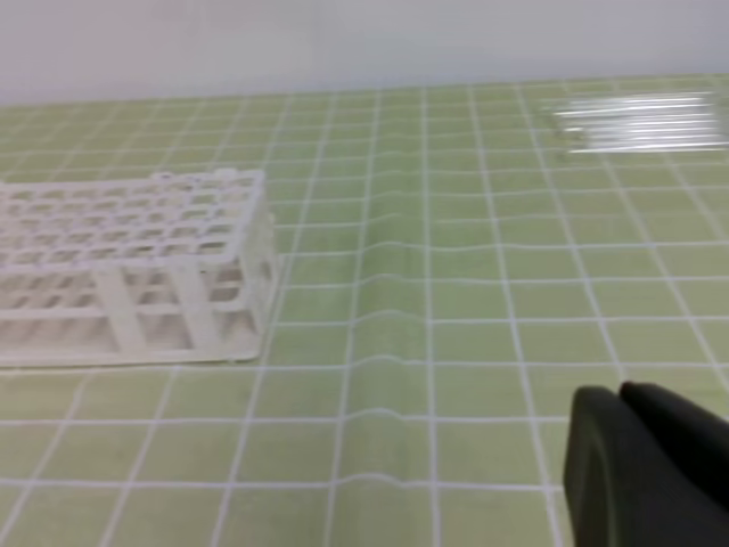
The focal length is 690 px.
The point at (338,129) is more remote from the camera than the point at (155,329) by 11in.
The z-distance from the camera to the point at (558,415) is 13in.
The distance from the camera to the point at (245,509) is 12in.
